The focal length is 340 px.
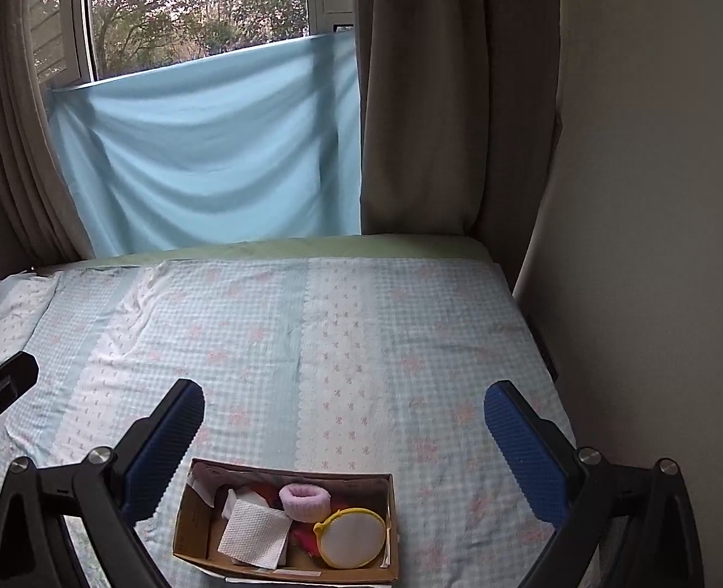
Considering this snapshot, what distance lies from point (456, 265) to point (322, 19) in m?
0.864

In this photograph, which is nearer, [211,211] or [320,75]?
[320,75]

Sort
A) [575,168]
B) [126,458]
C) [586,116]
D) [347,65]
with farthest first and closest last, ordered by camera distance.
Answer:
1. [347,65]
2. [575,168]
3. [586,116]
4. [126,458]

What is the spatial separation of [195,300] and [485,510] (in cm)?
84.1

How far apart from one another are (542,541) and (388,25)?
112.2 centimetres

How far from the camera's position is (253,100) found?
0.916 meters

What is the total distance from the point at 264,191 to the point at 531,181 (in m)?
0.905

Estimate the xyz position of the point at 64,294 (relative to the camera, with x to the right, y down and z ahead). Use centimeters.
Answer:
(-105.5, 0.6, 84.0)

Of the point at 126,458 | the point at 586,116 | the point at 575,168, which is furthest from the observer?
the point at 575,168

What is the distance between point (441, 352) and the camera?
0.711m

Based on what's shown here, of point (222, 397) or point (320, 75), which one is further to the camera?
point (320, 75)

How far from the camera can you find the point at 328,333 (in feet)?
2.488

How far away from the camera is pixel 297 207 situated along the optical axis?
47.24 inches

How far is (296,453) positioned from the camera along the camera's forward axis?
1.816ft

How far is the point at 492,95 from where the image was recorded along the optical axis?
0.748 meters

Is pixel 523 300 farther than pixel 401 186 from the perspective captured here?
Yes

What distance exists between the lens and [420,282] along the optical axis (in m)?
0.872

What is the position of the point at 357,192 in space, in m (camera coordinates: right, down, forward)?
(-0.013, -0.365, 1.173)

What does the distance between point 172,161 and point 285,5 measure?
682mm

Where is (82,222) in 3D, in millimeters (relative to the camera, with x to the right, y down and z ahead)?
(-1126, -287, 983)

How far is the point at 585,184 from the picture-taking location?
0.679 m

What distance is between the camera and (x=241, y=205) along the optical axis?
45.88 inches

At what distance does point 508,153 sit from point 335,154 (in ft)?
1.885
